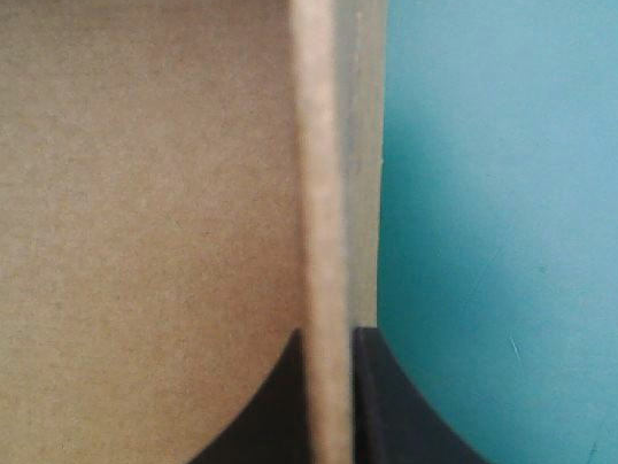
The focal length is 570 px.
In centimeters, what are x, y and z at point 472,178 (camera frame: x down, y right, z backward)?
(-2.5, 7.6, -26.0)

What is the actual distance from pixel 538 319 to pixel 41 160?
20.8cm

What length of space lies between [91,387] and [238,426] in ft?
0.368

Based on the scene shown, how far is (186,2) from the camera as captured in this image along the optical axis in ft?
0.510

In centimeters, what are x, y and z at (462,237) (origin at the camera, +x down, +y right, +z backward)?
(0.2, 7.1, -26.1)

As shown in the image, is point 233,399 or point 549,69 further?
point 549,69

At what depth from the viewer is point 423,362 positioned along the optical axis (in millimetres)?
265

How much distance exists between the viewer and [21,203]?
0.570 ft

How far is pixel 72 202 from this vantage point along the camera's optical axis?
0.171 metres

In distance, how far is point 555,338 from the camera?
25.1cm

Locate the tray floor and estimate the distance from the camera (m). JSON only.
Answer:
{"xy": [125, 201], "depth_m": 0.168}

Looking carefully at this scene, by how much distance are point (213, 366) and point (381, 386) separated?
0.088 meters

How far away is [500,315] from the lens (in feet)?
0.842

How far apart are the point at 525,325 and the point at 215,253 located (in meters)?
0.157

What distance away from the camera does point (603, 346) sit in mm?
246

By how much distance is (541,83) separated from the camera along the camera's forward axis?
25.3cm

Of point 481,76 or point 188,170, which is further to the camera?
point 481,76
